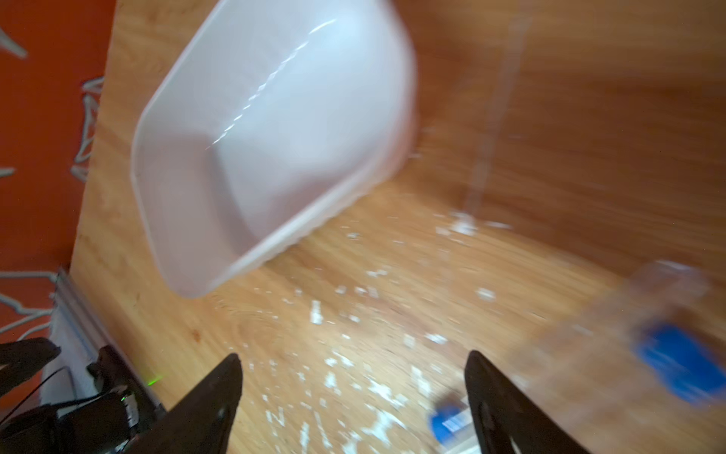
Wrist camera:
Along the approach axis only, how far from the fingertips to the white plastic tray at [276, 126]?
roughly 190 mm
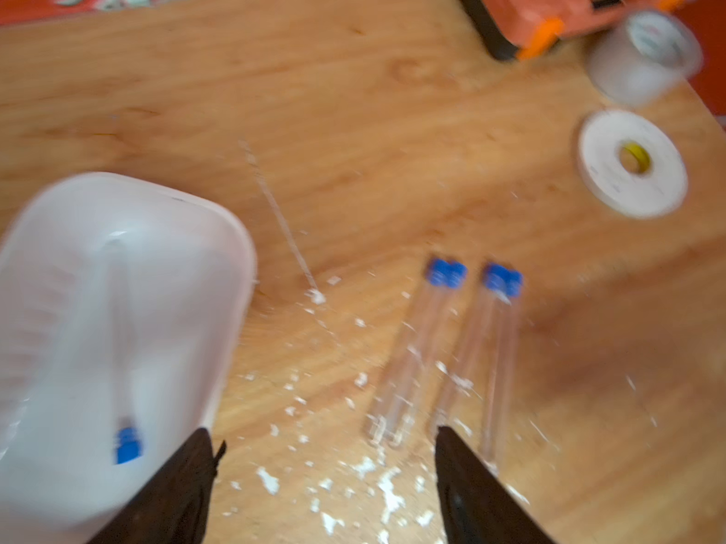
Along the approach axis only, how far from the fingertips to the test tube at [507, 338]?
roughly 165 mm
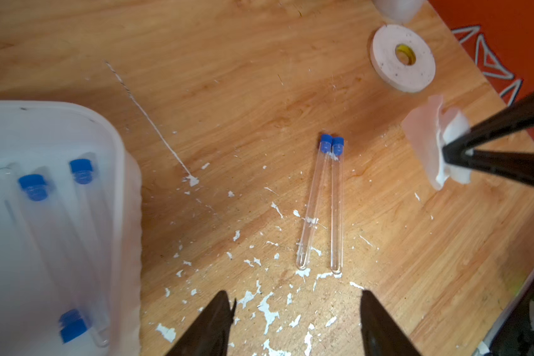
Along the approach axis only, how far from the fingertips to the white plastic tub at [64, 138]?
roughly 134 mm
